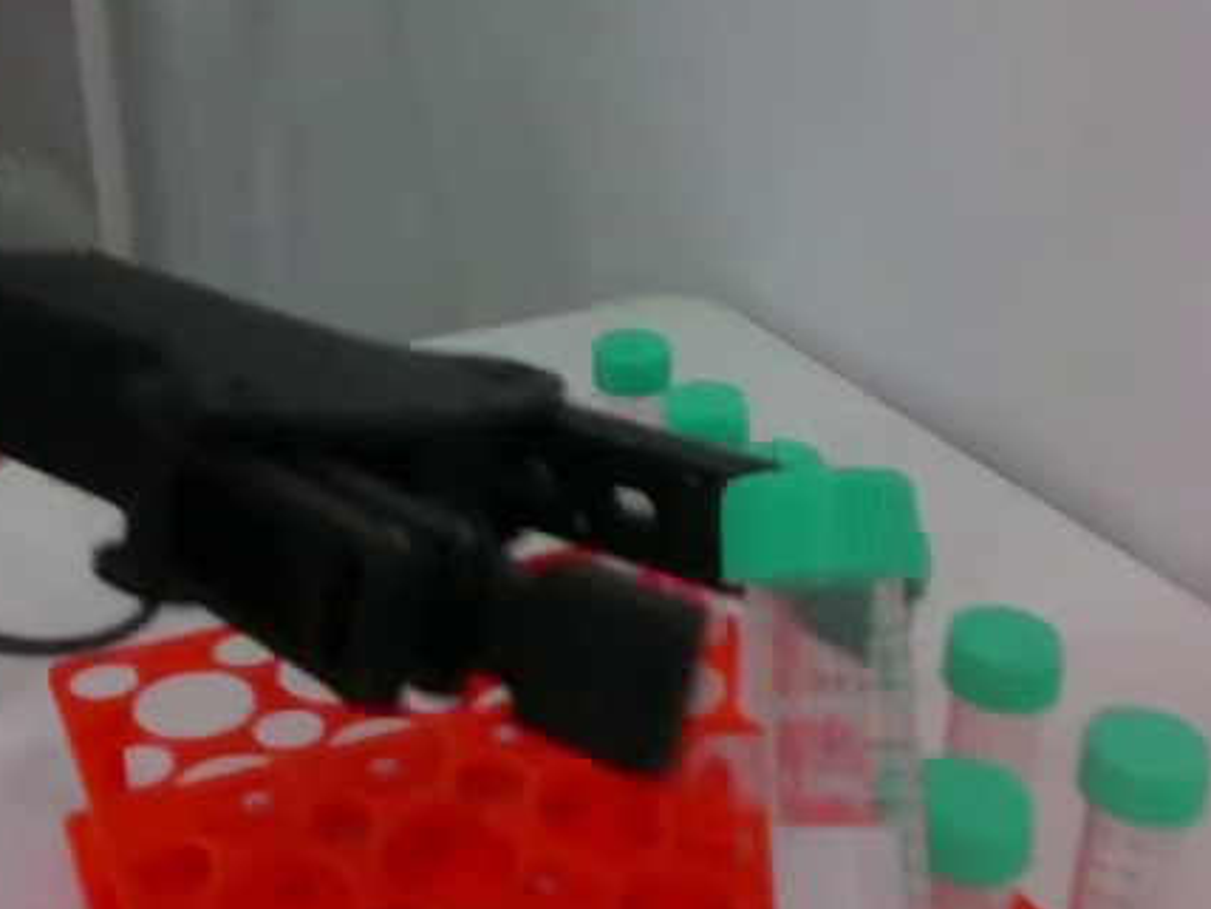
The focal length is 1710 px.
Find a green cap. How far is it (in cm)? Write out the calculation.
Location: (1150, 763)
Endpoints: (1133, 821), (1161, 711)
Apparent span = sqrt((1161 - 1133)**2 + (821 - 711)**2) = 114 px
Actual span ~ 1.9 cm
Distance from the camera = focal length * actual span / apparent span = 1710 * 1.9 / 114 = 28.5 cm
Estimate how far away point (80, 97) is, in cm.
165.2
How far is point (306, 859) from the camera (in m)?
0.408
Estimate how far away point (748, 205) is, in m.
0.763
